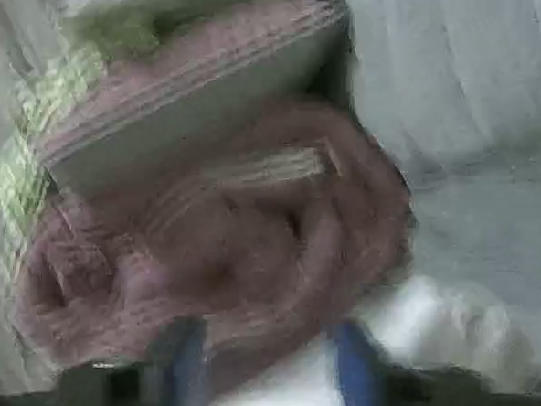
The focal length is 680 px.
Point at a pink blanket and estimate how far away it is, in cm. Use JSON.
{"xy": [263, 239], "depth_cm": 77.4}
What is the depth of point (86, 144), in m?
0.73
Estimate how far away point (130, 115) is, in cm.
73.7
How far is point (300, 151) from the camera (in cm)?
78.1
